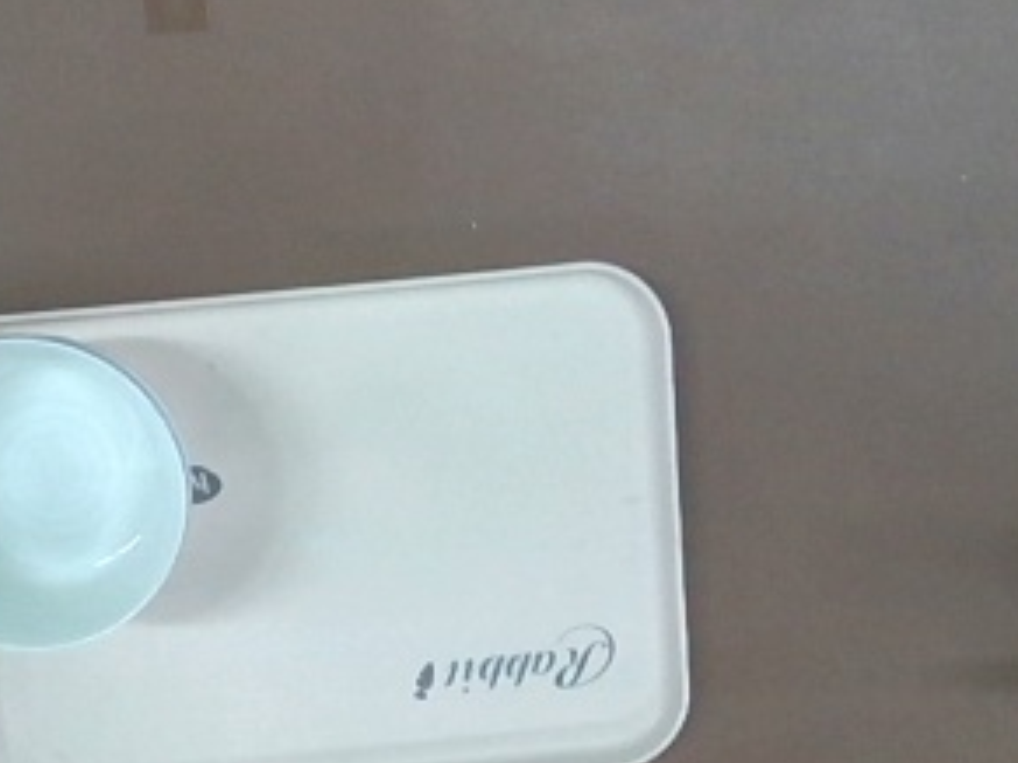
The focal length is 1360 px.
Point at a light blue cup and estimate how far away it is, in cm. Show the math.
Location: (26, 460)
Edge pixels: (27, 337), (27, 649)
Size in the image = 649 − 337 = 312 px
Real size ≈ 12.0 cm
Distance = focal length × real size / size in the image = 1360 × 12.0 / 312 = 52.3 cm
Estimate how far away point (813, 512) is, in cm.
57.8
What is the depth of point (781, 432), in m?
0.571
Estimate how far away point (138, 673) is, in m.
0.579
